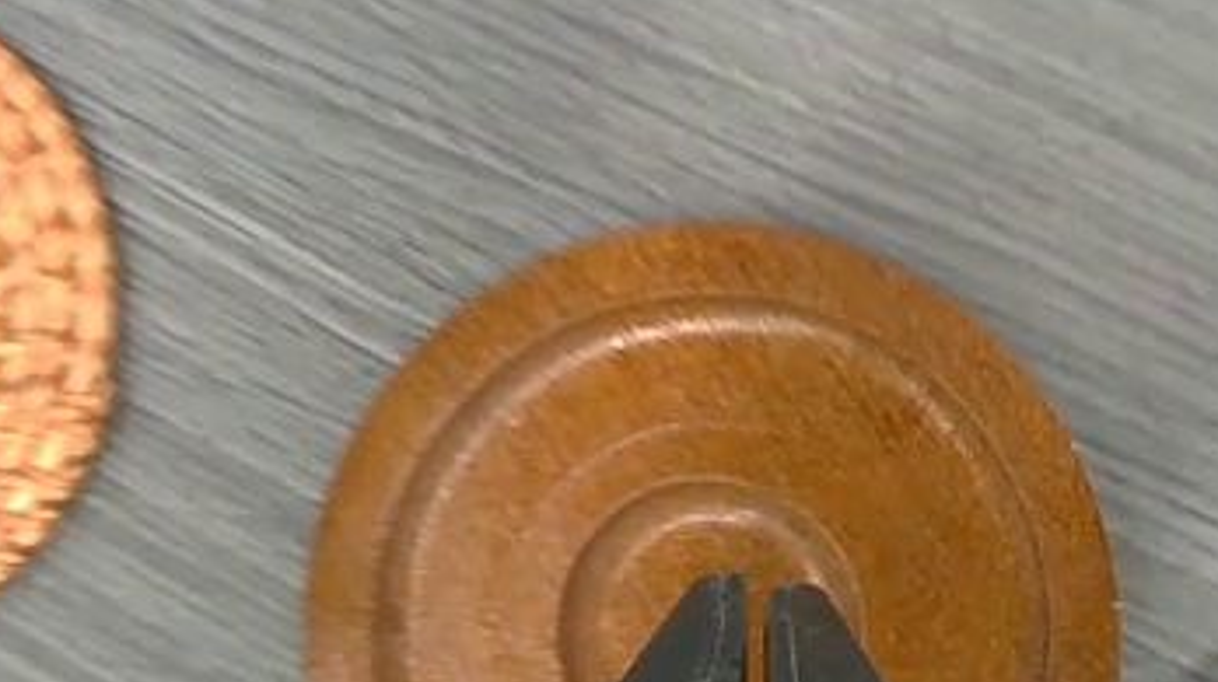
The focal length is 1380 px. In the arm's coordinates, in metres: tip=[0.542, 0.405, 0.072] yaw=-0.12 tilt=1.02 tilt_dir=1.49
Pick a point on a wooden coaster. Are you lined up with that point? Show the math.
Wooden coaster: pixel (880, 470)
Where the gripper would land if it went straight down: (777, 618)
Gap right in the image ≈ 0.014 m
Gap up in the image ≈ 0.020 m
Image right, in the arm's axes = (cos(yaw), sin(yaw)) = (cos(-0.12), sin(-0.12)) = (0.993, -0.120)
Image up, in the arm's axes = (-sin(yaw), cos(yaw)) = (0.120, 0.993)
Move = gap right · image right + gap up · image up = 0.014 · (0.993, -0.120) + 0.020 · (0.120, 0.993) = (0.016, 0.018) m
Goal = tip + move = (0.542, 0.405) + (0.016, 0.018) = (0.558, 0.423) m
Distance to move = √(0.016² + 0.018²) = 0.024 m
Lined up (within 0.02 m)? 0.024 ≥ 0.02, so no
